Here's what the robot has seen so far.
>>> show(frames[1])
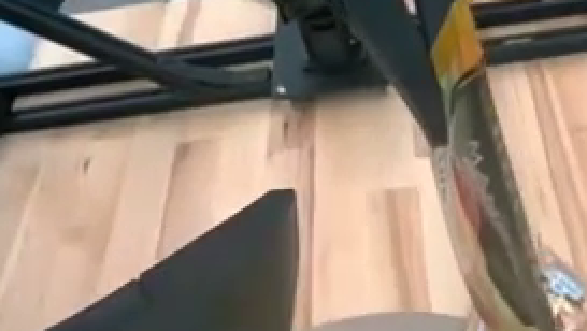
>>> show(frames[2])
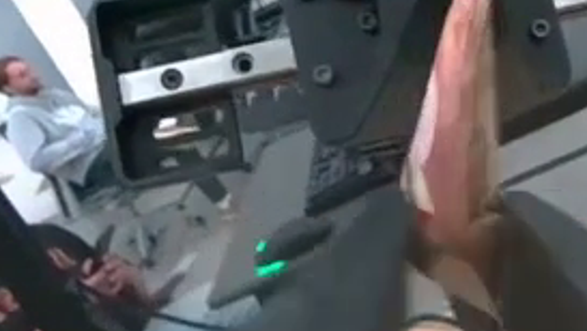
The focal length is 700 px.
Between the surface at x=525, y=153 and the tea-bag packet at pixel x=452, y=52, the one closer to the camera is the tea-bag packet at pixel x=452, y=52.
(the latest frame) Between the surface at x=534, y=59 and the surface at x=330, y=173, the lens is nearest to the surface at x=534, y=59.
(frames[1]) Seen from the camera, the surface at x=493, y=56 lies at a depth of 66 cm.
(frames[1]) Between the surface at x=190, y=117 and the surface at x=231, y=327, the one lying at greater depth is the surface at x=190, y=117.
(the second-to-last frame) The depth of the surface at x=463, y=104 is 14 cm.
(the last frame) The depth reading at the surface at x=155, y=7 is 21 cm.
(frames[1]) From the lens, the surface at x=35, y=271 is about 65 cm away.
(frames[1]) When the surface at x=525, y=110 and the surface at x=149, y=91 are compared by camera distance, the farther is the surface at x=149, y=91.
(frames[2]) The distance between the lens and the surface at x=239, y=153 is 21 cm.
